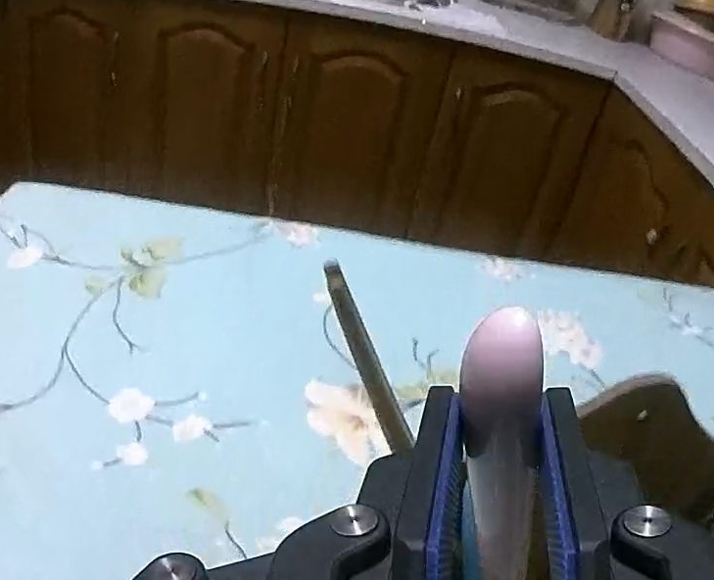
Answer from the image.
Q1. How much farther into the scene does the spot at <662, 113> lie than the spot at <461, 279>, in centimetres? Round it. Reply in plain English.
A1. Looks like 45 centimeters.

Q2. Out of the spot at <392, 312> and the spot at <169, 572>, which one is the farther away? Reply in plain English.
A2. The spot at <392, 312>, by depth.

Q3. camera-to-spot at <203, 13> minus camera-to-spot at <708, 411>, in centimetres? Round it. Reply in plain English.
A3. by 72 centimeters

